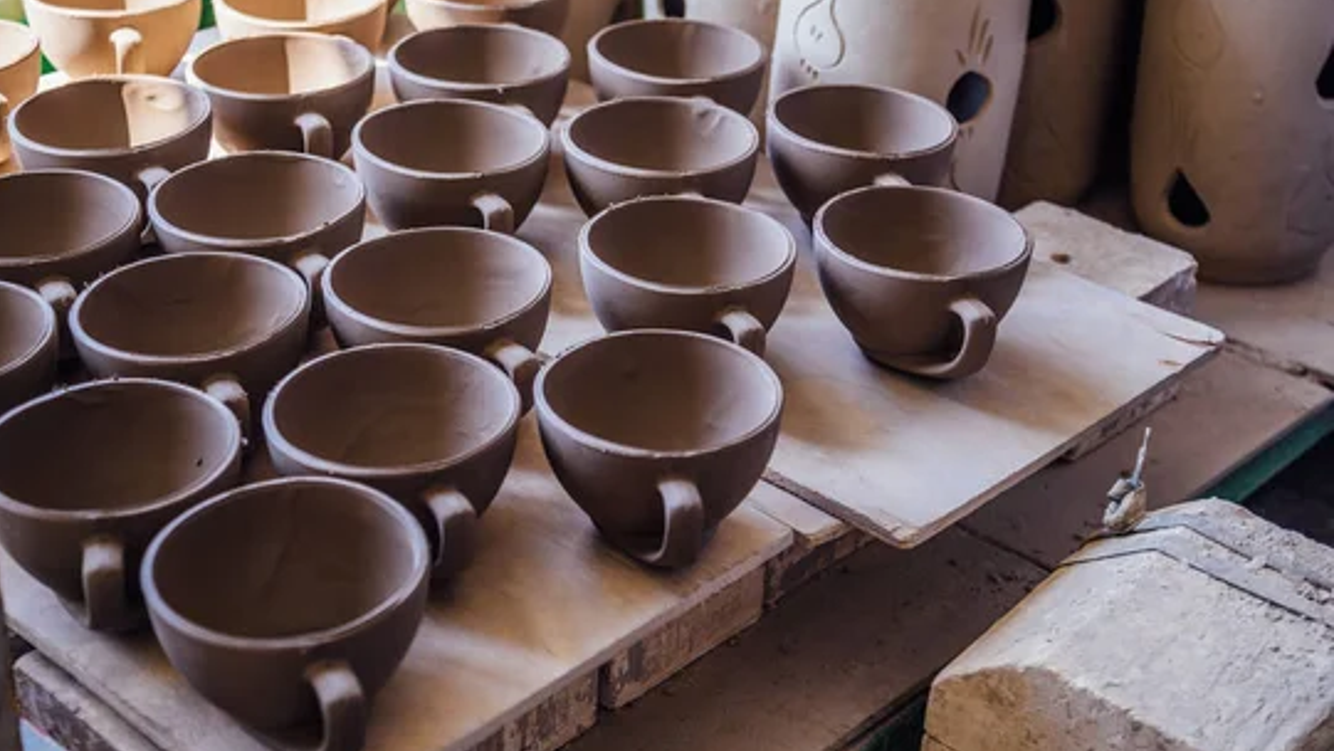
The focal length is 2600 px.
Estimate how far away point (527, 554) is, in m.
1.029
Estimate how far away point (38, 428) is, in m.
1.023
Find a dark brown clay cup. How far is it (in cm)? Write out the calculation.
Position in the image: (290, 606)
Edges: (171, 524), (391, 675)
Size in the image = sqrt((391 - 171)**2 + (675 - 524)**2) = 267 px
Actual size ~ 9.8 cm
Distance = focal length * actual size / size in the image = 2600 * 9.8 / 267 = 95.4 cm
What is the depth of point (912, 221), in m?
1.224
